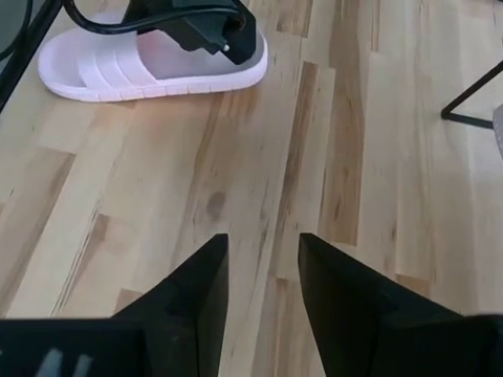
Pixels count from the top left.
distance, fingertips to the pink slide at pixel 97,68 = 322 millimetres
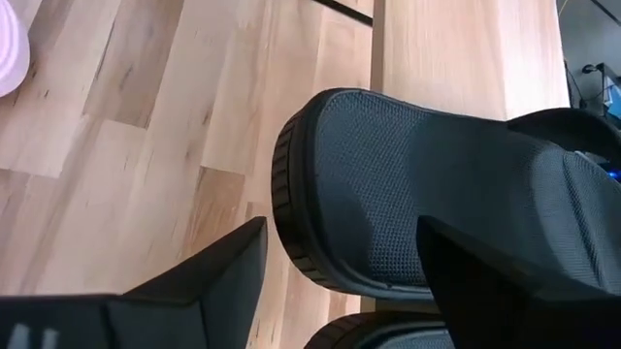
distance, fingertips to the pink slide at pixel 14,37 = 236 millimetres
